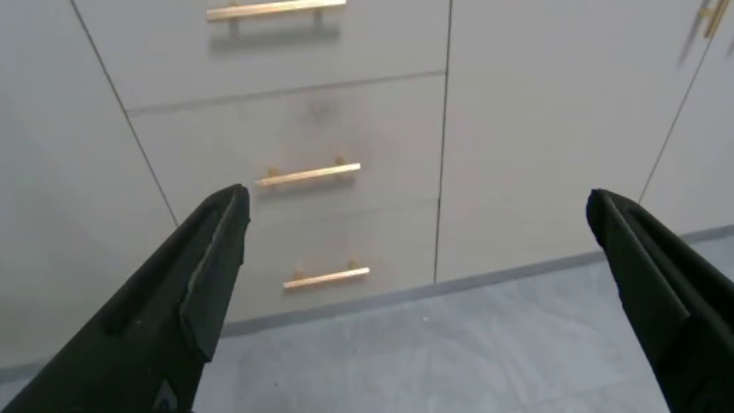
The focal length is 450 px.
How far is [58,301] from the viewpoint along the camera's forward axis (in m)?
0.740

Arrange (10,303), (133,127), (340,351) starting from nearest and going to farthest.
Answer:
(133,127), (10,303), (340,351)

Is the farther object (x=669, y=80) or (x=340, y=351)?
(x=340, y=351)

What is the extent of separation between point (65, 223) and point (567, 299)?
2.995 feet

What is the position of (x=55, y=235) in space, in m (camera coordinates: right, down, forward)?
(-0.434, 0.041, 0.652)

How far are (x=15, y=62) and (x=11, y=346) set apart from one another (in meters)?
0.538

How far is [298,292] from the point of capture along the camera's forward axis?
0.827m

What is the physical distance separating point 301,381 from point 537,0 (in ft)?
2.434

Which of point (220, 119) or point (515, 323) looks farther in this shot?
point (515, 323)

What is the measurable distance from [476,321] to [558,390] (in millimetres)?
195

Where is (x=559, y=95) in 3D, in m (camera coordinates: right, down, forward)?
(0.285, -0.164, 0.663)

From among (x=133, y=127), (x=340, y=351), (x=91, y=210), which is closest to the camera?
(x=133, y=127)

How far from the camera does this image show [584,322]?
0.911m

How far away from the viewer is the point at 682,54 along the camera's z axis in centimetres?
66.2

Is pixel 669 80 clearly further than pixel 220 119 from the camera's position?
Yes

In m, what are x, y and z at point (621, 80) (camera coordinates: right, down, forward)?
(0.384, -0.190, 0.669)

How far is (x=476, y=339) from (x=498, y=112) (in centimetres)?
46.8

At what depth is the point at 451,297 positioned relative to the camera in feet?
3.148

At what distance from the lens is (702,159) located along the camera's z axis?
2.700 ft

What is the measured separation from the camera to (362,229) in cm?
75.5

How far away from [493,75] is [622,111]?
255 millimetres

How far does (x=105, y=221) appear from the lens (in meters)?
0.650

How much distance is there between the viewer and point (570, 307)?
93.5 centimetres
